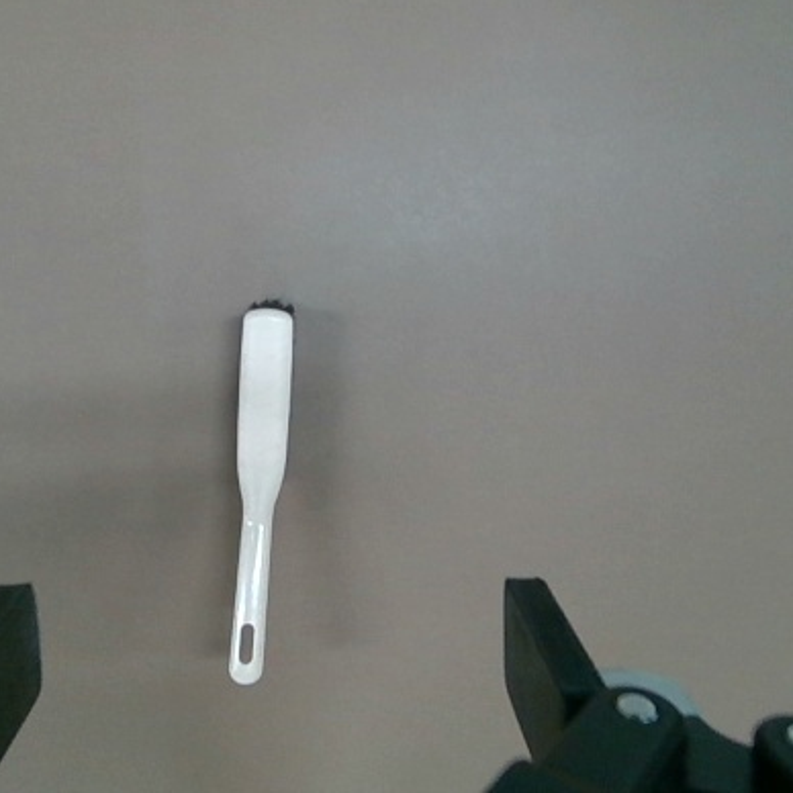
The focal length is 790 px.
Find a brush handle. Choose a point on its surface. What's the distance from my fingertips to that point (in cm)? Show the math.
Where the fingertips would meet: pixel (271, 593), depth ≈ 16.4 cm
Brush handle: pixel (258, 532), depth ≈ 59.5 cm
Ahead = object depth − fingertip depth = 59.5 − 16.4 = 43.1 cm
Right of the fingertips ≈ -3.8 cm
Down from the fingertips ≈ 11.1 cm
Total distance = √(ahead² + right² + down²) = √(43.1² + (-3.8)² + 11.1²) = 44.7 cm
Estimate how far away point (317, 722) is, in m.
0.659
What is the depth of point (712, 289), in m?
0.647
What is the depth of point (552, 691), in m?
0.117
